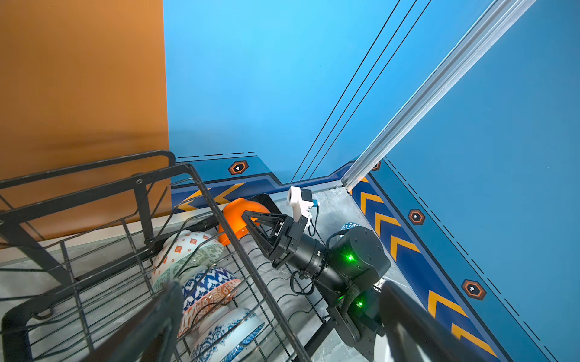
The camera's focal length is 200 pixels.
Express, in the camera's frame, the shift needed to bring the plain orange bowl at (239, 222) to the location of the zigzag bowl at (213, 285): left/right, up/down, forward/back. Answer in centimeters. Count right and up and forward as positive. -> -1.8, -6.8, -8.8
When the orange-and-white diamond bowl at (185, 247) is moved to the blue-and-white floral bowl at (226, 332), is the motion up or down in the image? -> down
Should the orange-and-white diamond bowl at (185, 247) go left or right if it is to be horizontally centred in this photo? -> right
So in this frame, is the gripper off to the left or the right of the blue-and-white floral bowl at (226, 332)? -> right
